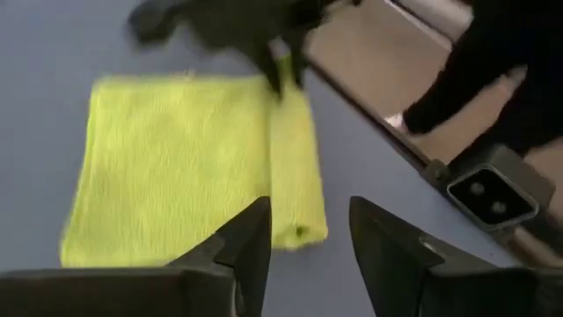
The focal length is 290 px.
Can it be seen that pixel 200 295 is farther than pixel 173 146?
No

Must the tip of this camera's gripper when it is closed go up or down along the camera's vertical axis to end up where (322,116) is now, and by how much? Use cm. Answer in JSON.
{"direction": "up", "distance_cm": 5.9}

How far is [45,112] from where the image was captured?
0.687 feet

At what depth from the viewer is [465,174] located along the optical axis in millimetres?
214

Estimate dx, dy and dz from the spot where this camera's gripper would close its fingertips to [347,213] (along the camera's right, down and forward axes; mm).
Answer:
(38, 20, 105)

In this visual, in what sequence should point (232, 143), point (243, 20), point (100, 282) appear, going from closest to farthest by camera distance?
point (100, 282) → point (243, 20) → point (232, 143)

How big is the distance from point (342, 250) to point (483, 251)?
118 mm

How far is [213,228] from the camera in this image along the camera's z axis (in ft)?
0.636

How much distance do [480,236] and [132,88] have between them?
1.019 ft

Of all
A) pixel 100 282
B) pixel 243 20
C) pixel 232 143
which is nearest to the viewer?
pixel 100 282

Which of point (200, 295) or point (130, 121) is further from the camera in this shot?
point (130, 121)

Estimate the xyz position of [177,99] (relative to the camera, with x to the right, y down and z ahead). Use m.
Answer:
(-0.090, -0.052, 0.239)

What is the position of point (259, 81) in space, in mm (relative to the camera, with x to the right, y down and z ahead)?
(-23, -74, 264)

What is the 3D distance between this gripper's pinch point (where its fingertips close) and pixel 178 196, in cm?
12.4

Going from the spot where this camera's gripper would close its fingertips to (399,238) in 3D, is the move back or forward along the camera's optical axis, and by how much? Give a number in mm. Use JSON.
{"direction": "back", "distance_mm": 39}

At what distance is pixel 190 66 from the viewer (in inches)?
10.24

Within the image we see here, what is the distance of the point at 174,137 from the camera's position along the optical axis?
0.222m

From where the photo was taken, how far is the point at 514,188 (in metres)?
0.194

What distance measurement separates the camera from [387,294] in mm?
76

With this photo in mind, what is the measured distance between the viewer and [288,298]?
0.580ft

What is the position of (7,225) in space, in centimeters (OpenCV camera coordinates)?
(-16.5, 3.9, 16.9)

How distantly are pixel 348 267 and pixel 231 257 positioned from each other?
151mm

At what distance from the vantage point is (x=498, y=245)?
0.226 meters

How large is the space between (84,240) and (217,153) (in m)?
0.103

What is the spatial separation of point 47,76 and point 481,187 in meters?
0.347

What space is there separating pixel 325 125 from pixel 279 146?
0.055 m

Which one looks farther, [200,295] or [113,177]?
[113,177]
